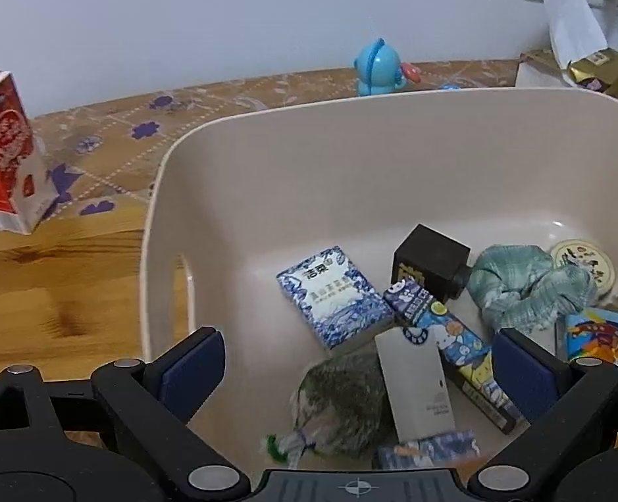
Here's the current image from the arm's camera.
depth order pixel 559,299 vs pixel 348,43 - farther = pixel 348,43
depth of pixel 563,488 (cm) = 5.4
pixel 559,299 to pixel 348,43 dist (cm) = 40.5
measured depth of pixel 528,89 (cm) = 27.7
pixel 547,218 camera depth (cm) = 34.5
